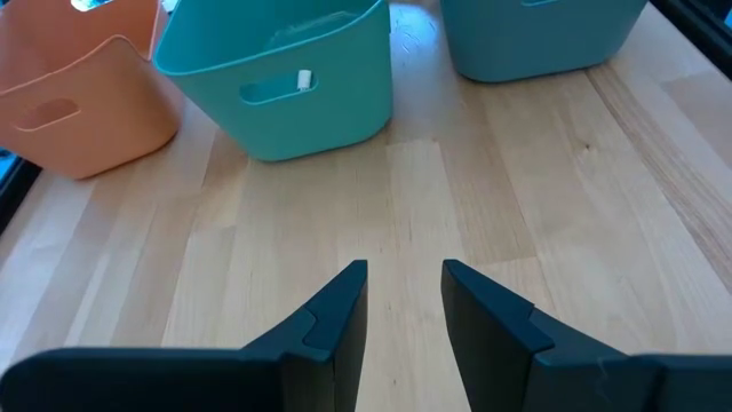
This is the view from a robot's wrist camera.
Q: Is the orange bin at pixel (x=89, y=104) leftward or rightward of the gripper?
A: Left, no doubt.
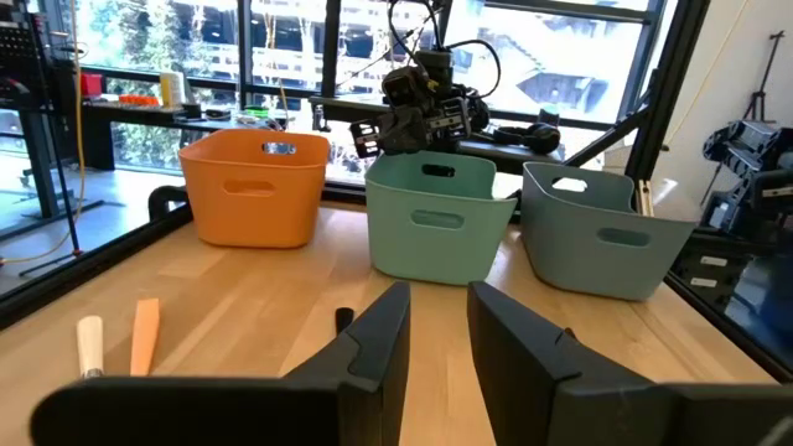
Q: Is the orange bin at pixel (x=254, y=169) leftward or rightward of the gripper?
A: Left, no doubt.
